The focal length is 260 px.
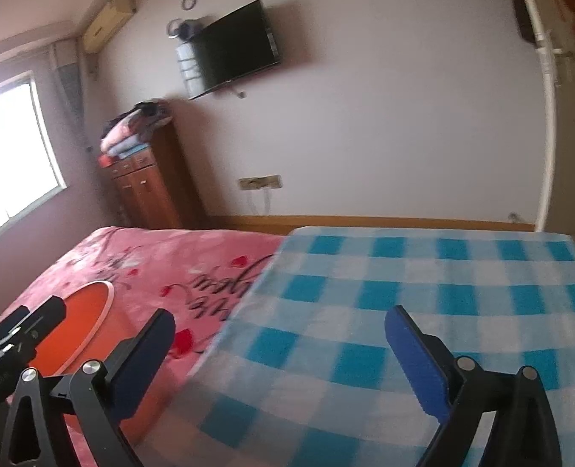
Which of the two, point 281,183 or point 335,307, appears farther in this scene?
point 281,183

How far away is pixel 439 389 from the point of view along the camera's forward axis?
0.198ft

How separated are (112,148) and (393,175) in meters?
2.138

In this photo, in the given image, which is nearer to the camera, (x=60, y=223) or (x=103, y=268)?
(x=103, y=268)

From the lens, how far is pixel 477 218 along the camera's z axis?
122.3cm

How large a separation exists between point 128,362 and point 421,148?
1.447 meters

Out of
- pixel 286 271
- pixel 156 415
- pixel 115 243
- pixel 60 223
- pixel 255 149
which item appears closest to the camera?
pixel 156 415

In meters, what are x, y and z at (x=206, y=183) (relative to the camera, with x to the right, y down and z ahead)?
(-0.661, -0.410, 2.046)

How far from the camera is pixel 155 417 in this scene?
0.236 m

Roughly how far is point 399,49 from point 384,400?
4.529 ft

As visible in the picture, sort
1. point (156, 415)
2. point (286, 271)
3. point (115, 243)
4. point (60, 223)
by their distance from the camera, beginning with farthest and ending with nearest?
point (60, 223), point (115, 243), point (286, 271), point (156, 415)

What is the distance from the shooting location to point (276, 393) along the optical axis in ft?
0.828

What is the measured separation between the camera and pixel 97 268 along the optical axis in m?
0.905

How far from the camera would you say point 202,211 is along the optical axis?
7.233 ft

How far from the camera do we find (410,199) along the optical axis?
1.383 m

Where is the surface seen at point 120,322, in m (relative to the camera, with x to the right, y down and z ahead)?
(-0.191, 0.102, 0.242)

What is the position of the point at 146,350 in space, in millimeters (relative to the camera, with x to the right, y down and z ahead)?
(-53, 44, 81)

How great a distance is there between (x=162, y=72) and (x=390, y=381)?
7.427 feet

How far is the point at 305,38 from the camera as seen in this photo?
3.664 ft

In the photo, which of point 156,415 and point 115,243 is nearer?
point 156,415

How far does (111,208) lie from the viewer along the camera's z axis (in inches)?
92.51

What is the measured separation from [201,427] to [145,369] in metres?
0.229

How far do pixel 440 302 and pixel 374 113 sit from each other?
1.191m
